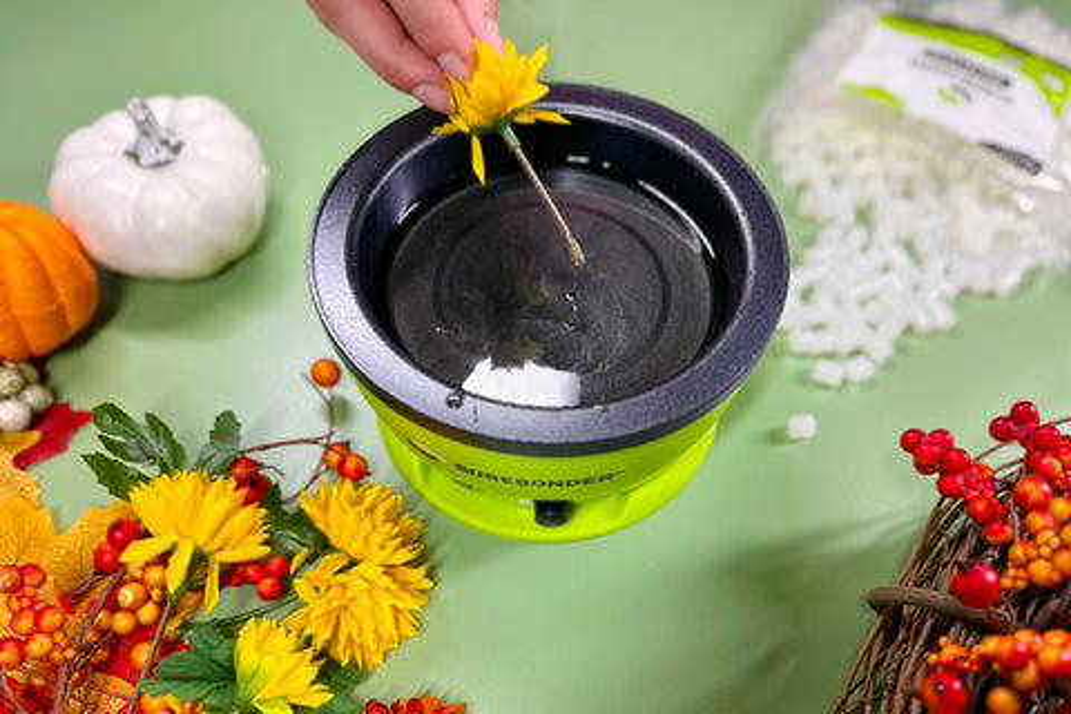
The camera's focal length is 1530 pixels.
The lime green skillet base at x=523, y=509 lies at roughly 23 in from the camera.
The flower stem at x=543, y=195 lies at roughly 21 in from the camera.
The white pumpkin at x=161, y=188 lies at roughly 24 in from the camera.
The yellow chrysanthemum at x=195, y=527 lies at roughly 21 in from the camera.
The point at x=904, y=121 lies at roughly 27 in from the camera.
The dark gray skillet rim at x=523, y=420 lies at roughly 19 in from the camera.
